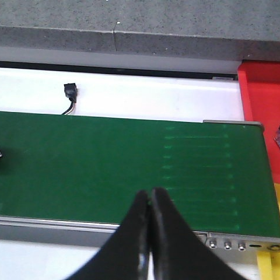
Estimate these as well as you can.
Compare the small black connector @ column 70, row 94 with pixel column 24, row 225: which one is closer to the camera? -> pixel column 24, row 225
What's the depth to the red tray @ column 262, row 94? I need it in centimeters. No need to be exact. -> 50
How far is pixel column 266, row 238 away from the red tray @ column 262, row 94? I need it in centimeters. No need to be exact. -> 30
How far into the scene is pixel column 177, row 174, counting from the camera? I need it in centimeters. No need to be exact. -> 33
